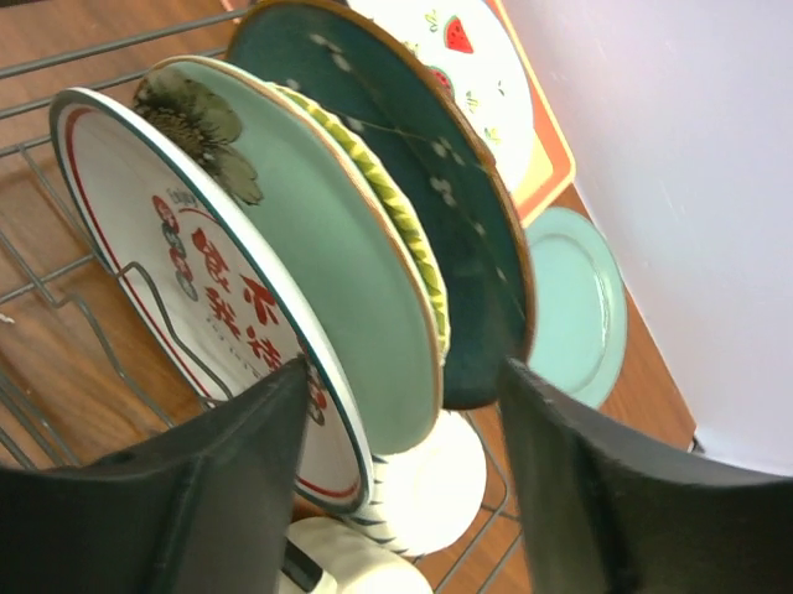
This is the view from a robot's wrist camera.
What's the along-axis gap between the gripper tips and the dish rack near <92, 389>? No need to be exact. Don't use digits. Fifty-four millimetres
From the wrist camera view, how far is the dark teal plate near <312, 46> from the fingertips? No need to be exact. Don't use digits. One hundred thirty-three millimetres
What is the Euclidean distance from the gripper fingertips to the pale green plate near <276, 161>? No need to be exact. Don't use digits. Ninety-two millimetres
